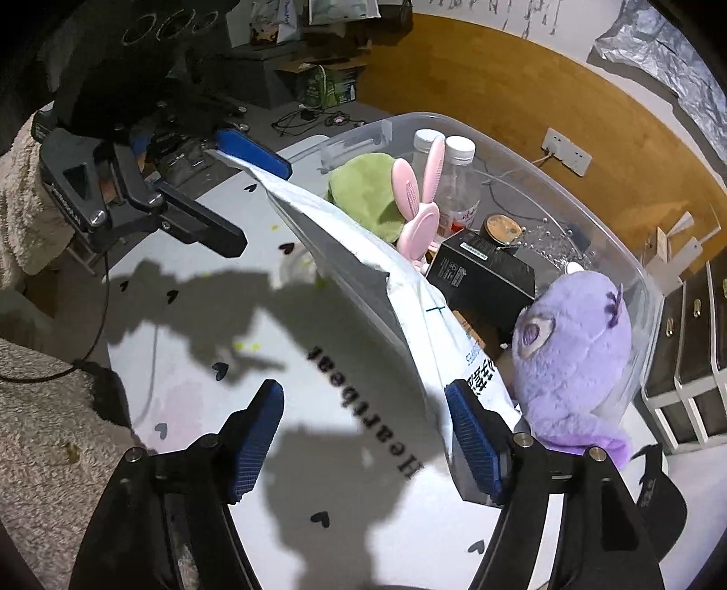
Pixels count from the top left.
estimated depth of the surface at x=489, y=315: 244 mm
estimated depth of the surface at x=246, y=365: 374 mm
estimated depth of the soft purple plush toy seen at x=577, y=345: 146 mm
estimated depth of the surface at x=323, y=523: 280 mm
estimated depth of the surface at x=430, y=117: 302 mm
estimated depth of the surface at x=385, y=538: 270 mm
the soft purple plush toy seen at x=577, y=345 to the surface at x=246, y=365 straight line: 390 mm
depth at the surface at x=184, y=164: 1611 mm
